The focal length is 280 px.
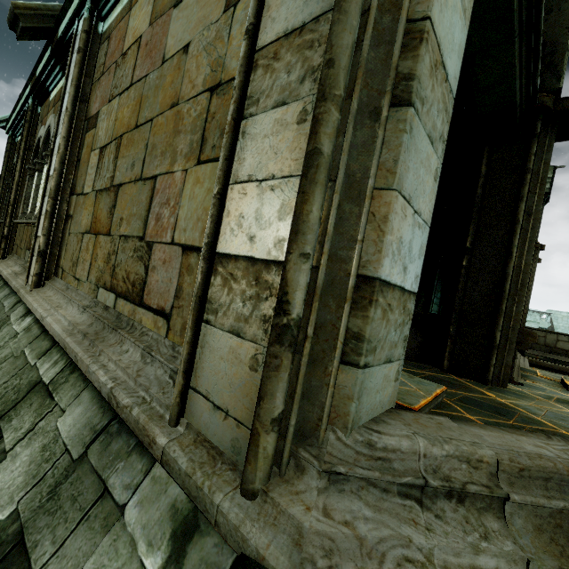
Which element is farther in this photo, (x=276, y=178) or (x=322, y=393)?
(x=276, y=178)

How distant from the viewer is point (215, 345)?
1.20m

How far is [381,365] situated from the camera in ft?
3.68

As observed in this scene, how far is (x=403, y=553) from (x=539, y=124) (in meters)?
5.23

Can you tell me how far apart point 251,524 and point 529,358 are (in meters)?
14.7

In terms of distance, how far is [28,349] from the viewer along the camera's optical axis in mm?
2426

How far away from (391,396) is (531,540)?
0.57 metres

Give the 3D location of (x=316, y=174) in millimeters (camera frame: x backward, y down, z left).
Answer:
(-940, -363, -104)

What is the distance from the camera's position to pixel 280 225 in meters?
1.04

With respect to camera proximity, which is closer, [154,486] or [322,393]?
[322,393]

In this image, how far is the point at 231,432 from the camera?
107 cm

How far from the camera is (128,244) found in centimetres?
232

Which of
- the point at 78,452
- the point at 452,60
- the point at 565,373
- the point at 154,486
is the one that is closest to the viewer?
the point at 154,486

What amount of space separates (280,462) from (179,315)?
1030 millimetres

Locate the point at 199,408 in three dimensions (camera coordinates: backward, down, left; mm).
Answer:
(-1211, 528, 361)

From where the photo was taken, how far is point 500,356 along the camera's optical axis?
392cm

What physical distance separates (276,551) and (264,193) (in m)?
1.15

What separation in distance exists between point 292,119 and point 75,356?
212 centimetres

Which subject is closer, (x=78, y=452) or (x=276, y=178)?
(x=276, y=178)

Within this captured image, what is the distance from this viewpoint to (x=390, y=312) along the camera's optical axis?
1.11 metres

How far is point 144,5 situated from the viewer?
9.26 feet

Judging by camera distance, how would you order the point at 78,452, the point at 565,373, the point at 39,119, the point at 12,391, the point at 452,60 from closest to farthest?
1. the point at 452,60
2. the point at 78,452
3. the point at 12,391
4. the point at 39,119
5. the point at 565,373

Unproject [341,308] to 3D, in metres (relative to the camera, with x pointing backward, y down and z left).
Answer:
(-1.01, 0.09, -0.20)
